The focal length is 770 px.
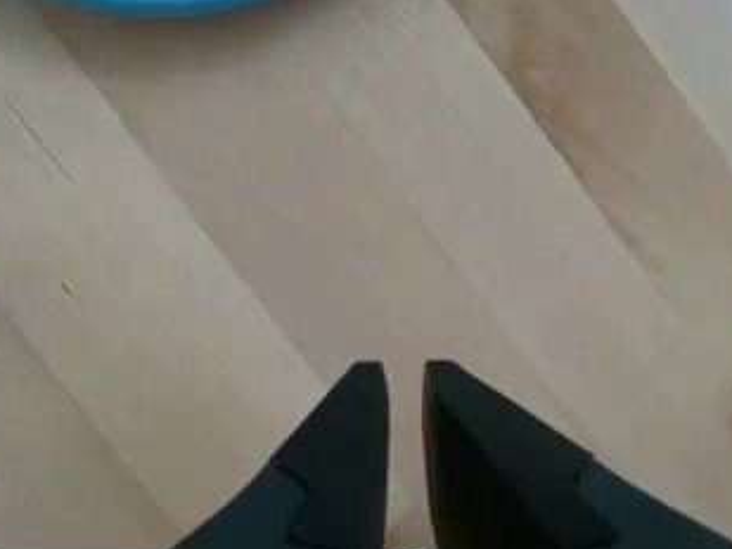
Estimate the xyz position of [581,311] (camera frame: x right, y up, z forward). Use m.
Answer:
(0.058, -0.010, 0.207)

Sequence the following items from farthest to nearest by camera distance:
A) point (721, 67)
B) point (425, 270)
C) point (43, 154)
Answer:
point (721, 67)
point (425, 270)
point (43, 154)

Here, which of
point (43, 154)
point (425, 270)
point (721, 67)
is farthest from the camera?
point (721, 67)

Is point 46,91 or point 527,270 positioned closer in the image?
point 46,91

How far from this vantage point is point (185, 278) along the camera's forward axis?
176 mm

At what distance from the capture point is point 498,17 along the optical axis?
0.21 meters

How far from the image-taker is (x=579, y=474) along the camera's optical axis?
72 millimetres

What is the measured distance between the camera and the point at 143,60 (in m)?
0.18

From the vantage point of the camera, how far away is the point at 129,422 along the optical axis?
0.17 m

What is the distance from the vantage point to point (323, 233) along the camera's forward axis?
18.8cm

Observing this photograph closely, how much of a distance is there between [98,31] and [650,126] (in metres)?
0.15

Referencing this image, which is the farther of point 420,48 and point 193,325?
point 420,48

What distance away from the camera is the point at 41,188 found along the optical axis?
16.9cm

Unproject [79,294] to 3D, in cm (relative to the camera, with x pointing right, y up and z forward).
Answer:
(-6.4, -0.4, 16.9)

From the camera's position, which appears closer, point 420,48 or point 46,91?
point 46,91

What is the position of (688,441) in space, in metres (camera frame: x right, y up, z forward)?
(0.088, -0.046, 0.212)

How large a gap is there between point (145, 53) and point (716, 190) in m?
0.16

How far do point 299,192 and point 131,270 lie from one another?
0.145 ft

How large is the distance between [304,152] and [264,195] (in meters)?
0.01

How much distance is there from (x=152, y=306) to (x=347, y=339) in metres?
0.05

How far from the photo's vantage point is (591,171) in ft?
0.70

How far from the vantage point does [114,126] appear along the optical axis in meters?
0.18

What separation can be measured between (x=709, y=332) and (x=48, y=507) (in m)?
0.18
